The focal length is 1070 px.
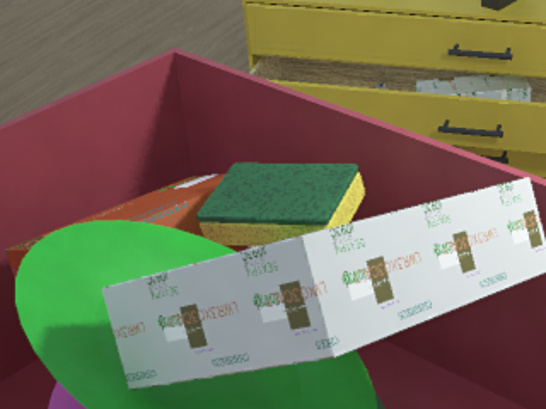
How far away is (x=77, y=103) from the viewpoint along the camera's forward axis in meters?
0.922

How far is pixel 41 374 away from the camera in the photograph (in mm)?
961

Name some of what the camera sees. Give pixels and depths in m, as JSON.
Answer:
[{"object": "box", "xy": [325, 288], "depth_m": 0.511}]

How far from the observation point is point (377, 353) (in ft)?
3.077

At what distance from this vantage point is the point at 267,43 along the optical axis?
2005mm

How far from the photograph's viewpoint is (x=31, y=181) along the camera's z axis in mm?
914

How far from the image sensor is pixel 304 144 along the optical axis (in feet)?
2.985

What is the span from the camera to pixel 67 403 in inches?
31.35
